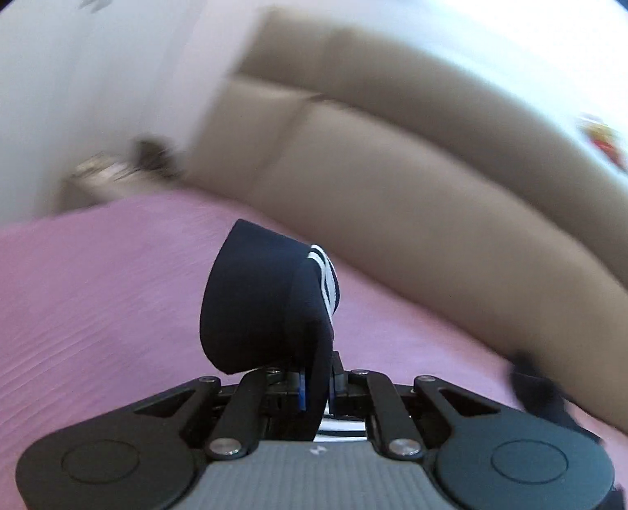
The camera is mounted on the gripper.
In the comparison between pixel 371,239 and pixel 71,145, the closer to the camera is pixel 371,239.
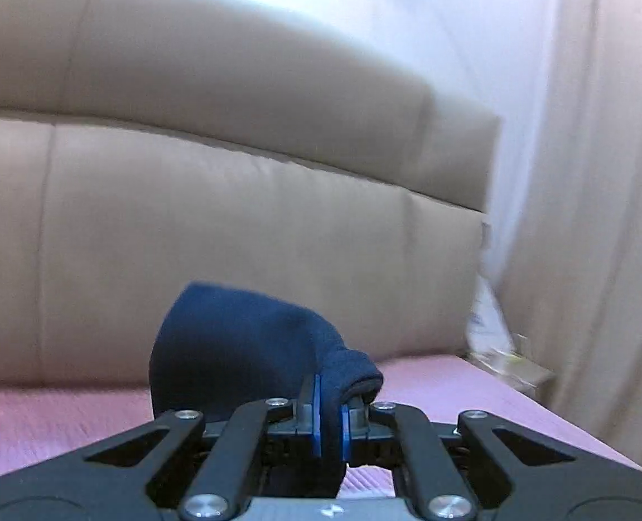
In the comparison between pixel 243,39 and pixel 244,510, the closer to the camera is pixel 244,510.
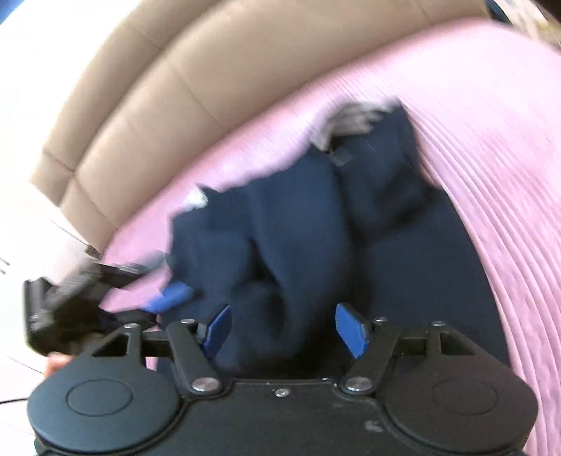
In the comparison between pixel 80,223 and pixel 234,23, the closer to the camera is pixel 234,23.
